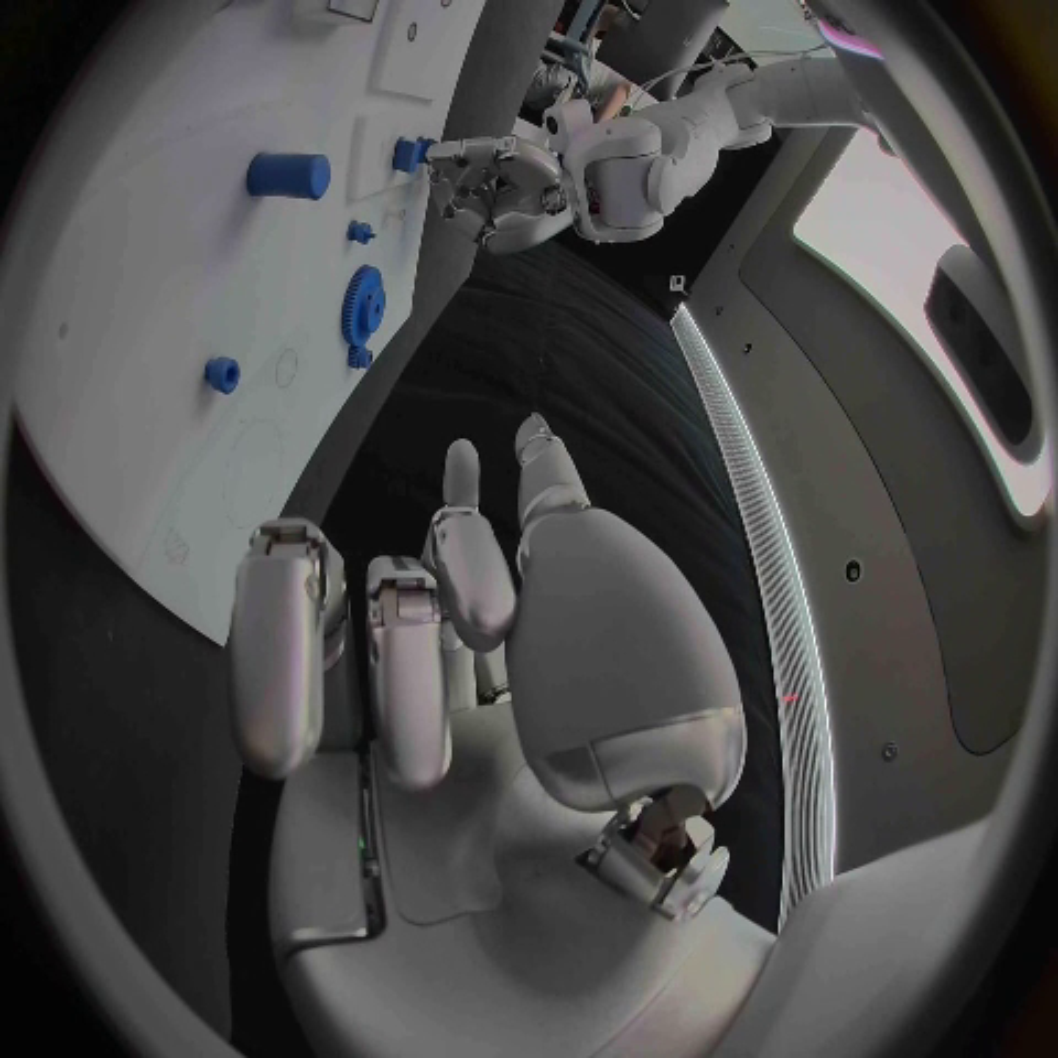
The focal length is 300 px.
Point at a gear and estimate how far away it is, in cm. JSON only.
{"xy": [362, 300], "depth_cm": 20.6}
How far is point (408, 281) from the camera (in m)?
0.309
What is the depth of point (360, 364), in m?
0.245
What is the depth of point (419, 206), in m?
0.244
